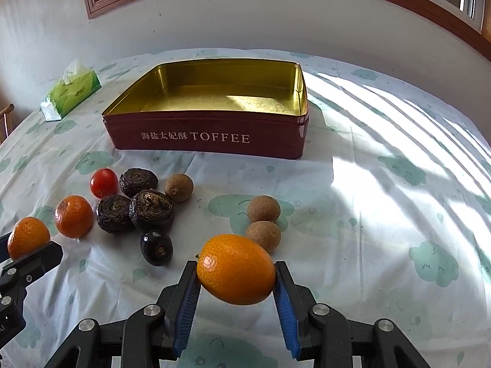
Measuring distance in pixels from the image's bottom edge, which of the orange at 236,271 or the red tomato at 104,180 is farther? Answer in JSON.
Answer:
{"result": "the red tomato"}
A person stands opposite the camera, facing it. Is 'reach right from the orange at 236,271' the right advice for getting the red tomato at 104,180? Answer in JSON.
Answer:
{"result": "yes"}
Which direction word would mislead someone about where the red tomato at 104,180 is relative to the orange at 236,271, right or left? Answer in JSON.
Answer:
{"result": "right"}
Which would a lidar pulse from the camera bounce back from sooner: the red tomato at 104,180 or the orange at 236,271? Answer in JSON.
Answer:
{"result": "the orange"}
